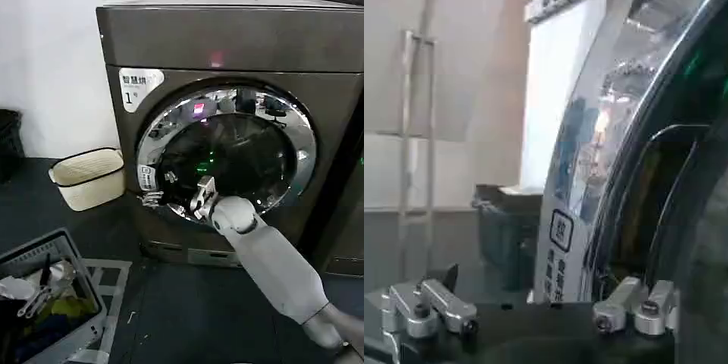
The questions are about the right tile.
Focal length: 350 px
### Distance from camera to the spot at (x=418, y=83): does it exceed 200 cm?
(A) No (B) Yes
(A)

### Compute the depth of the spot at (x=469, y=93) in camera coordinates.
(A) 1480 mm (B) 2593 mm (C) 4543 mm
(A)

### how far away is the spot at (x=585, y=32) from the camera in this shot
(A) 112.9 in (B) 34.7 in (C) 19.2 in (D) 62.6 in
(D)

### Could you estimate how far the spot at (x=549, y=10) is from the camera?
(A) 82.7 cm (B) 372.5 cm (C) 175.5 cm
(C)

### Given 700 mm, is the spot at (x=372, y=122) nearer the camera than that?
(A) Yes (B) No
(B)

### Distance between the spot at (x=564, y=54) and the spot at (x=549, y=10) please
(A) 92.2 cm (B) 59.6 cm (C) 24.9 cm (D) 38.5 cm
(C)

